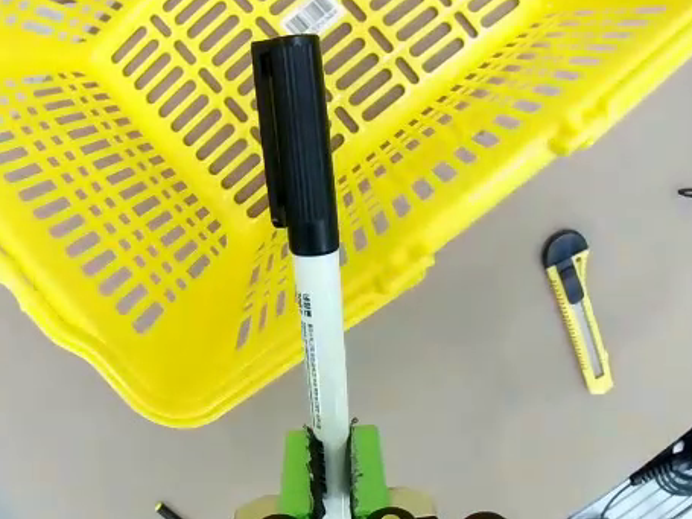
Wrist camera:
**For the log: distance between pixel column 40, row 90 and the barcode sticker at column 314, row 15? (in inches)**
7.2in

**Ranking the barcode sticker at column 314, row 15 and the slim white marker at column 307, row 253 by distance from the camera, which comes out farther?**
The barcode sticker

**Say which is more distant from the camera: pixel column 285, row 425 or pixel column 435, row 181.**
Pixel column 285, row 425

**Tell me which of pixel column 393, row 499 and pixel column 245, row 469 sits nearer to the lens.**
Pixel column 393, row 499

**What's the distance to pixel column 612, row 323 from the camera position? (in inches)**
16.3in

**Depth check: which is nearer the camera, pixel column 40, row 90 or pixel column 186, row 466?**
Pixel column 40, row 90

